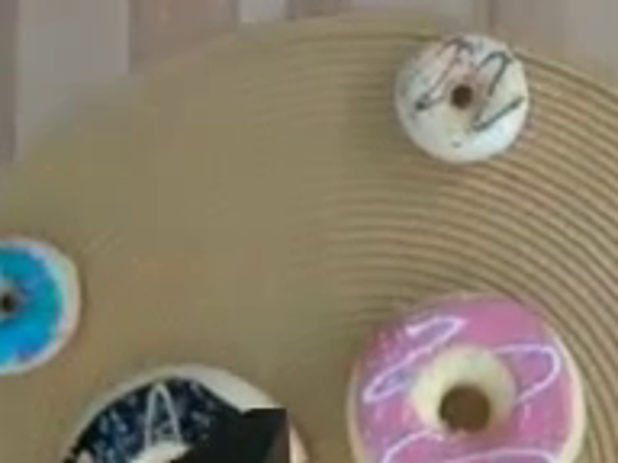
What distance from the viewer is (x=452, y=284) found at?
0.383 m

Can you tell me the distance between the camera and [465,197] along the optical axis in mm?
389

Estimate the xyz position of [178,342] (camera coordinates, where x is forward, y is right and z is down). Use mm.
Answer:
(388, -46, 41)

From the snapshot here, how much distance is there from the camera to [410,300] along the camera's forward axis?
0.383m

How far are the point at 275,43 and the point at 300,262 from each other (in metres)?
0.087

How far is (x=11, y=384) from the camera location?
15.40 inches

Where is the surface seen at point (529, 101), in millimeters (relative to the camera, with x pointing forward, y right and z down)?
(395, 84, -49)

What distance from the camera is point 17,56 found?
425 millimetres

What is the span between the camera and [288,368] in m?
0.381

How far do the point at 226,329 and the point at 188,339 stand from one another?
0.014 m

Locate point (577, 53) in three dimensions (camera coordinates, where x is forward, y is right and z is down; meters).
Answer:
(0.400, 0.104, -0.069)

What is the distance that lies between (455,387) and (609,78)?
0.443 ft

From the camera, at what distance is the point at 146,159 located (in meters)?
0.407

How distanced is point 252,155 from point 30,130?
0.086 m

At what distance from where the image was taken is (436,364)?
0.348m

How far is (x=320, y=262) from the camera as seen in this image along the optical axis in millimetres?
389
